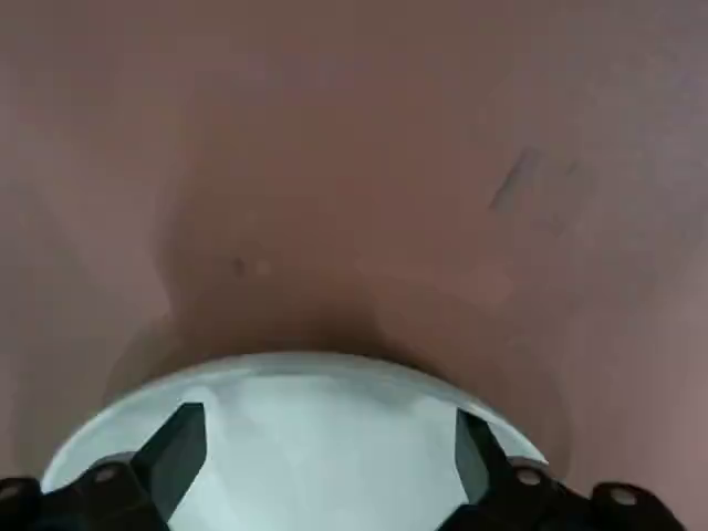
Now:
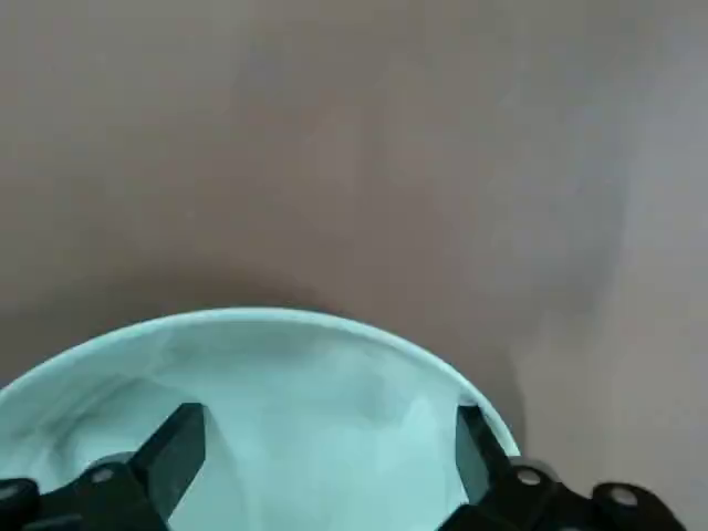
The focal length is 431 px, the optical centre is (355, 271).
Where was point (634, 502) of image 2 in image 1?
on the gripper
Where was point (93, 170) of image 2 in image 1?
out of view
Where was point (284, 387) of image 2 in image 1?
out of view
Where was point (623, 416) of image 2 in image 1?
out of view
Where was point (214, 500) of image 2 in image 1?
out of view
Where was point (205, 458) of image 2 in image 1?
moved
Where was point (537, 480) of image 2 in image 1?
on the gripper
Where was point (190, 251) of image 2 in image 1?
out of view
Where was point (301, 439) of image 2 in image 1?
out of view
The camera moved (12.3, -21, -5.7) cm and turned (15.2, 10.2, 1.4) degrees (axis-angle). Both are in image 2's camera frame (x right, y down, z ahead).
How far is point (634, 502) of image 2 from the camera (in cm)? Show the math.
In image 1: it moves with the camera, so can't triangulate
Depth ≈ 8.6 cm
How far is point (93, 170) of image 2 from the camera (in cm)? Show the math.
In image 1: out of view, so can't triangulate
Depth ≈ 12.2 cm
